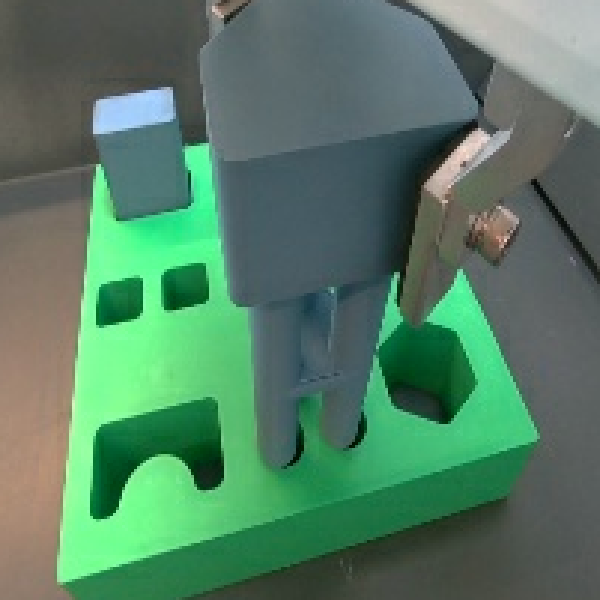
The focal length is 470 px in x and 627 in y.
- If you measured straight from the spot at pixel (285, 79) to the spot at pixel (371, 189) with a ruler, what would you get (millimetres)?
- Just about 32 millimetres.
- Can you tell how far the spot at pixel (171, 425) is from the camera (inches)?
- It's roughly 9.9 inches from the lens.
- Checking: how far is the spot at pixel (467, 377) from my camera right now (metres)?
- 0.257 metres.
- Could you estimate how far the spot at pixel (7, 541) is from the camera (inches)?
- About 10.2 inches.
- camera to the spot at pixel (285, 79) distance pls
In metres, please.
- 0.124 metres, roughly.
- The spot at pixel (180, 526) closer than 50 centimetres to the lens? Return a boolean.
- True
